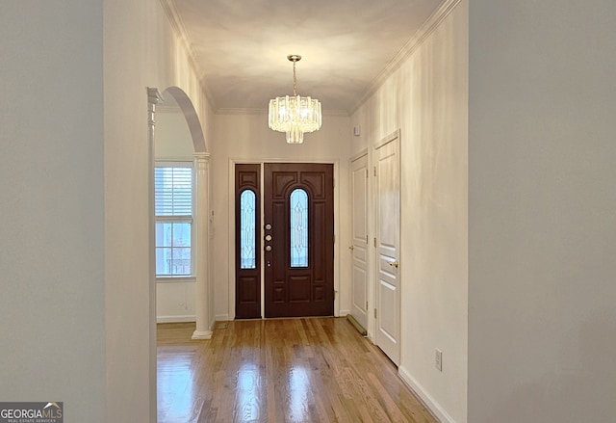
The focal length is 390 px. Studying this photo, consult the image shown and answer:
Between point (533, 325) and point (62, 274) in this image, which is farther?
point (62, 274)

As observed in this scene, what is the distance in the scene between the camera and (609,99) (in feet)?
2.58

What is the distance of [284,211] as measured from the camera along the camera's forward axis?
547 cm

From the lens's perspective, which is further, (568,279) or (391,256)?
(391,256)

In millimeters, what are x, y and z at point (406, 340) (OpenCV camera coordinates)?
(865, 1131, 3420)

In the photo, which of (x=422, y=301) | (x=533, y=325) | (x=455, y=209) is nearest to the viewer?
(x=533, y=325)

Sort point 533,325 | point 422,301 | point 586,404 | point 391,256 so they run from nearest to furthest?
point 586,404 → point 533,325 → point 422,301 → point 391,256

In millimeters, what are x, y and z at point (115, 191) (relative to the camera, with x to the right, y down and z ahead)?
(-759, -80, 1534)

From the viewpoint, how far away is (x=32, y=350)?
1342 millimetres

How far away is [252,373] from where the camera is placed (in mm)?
3553

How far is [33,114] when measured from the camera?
1.32m

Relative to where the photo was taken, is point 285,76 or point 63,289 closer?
point 63,289

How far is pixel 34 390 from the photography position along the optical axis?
1350 millimetres

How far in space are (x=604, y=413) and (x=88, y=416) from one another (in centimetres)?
156

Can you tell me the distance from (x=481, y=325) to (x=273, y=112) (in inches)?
109

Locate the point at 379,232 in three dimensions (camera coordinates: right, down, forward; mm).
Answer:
(776, 229, 4219)

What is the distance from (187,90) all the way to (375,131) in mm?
2074

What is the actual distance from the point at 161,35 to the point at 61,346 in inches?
73.6

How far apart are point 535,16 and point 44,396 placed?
1.92m

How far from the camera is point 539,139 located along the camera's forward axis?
100cm

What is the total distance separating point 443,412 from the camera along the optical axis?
267 cm

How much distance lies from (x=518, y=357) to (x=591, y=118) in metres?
0.66

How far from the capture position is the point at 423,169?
3.03 metres
